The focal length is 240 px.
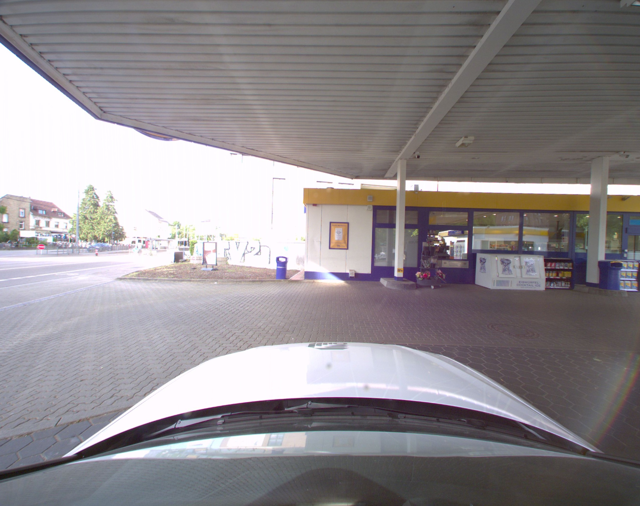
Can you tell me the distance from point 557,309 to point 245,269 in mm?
13375

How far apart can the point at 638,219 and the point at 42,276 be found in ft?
93.7

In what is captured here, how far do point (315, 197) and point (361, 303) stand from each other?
4726 millimetres

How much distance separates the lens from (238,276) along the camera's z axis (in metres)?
10.5

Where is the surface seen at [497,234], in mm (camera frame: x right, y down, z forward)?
(9873, -961, 13682)

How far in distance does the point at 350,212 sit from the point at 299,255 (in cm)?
582

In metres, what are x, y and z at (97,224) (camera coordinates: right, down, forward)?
(-62.27, -7.31, 65.71)

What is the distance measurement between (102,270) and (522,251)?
23.3 metres

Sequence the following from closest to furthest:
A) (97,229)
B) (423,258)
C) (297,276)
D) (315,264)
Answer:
1. (423,258)
2. (315,264)
3. (297,276)
4. (97,229)

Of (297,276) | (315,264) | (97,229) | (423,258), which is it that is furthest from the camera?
(97,229)

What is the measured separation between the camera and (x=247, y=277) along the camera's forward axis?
1003 centimetres

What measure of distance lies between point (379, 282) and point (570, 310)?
5.09 metres

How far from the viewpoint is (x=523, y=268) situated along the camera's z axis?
8232 millimetres

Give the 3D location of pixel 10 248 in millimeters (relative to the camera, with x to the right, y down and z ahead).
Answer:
(-44232, -385, 33753)

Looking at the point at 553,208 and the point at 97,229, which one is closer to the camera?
the point at 553,208

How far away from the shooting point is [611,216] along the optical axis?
392 inches

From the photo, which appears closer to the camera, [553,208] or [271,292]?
[271,292]

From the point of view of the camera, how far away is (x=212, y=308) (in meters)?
5.80

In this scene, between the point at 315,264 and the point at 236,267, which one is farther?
the point at 236,267

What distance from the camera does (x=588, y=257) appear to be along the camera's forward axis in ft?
27.7

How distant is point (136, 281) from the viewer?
34.7 feet

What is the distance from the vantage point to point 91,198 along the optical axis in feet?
209

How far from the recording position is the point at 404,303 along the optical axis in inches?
247
